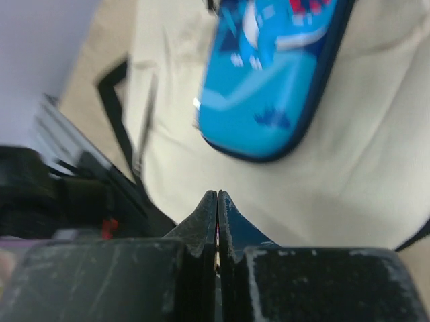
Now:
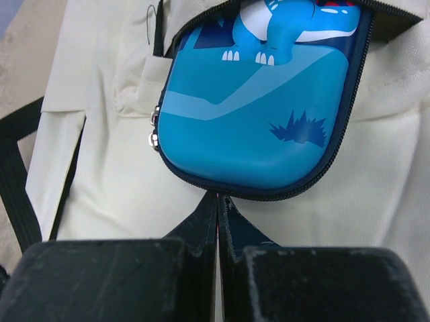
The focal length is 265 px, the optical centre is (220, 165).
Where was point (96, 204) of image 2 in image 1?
[167, 130]
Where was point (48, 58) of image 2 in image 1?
[128, 28]
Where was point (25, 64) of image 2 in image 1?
[113, 36]
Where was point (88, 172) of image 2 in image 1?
[161, 108]
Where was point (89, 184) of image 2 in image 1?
[162, 117]
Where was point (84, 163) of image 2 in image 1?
[158, 102]
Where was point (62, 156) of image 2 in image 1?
[143, 99]
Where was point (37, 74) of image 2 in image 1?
[122, 43]
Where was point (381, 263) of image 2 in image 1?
on the gripper
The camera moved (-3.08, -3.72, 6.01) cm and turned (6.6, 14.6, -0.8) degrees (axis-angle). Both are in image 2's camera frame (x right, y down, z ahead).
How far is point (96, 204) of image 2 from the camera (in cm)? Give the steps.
Match in image 1: (167, 130)
Lens distortion: small
Corrected for the turn = (167, 130) rotated by (-6.6, -14.6, 0.8) degrees = (92, 158)
Disparity in y = 158 - 204 = -46 px
Pixels from centre = 158 - 165 = -7 px
Depth = (focal length * move down - pixels from centre * move ahead) / disparity = (265 * (-3.72) - (-7) * 6.01) / (-46) = (-985.8 - (-42.07)) / (-46) = -943.73 / (-46) = 20.5 cm
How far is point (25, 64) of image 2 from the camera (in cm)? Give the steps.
Match in image 1: (113, 36)
Lens distortion: small
Corrected for the turn = (113, 36) rotated by (-6.6, -14.6, 0.8) degrees = (34, 54)
Disparity in y = 54 - 64 = -10 px
Pixels from centre = 54 - 165 = -111 px
Depth = (focal length * move down - pixels from centre * move ahead) / disparity = (265 * (-3.72) - (-111) * 6.01) / (-10) = (-985.8 - (-667.11)) / (-10) = -318.69 / (-10) = 31.9 cm
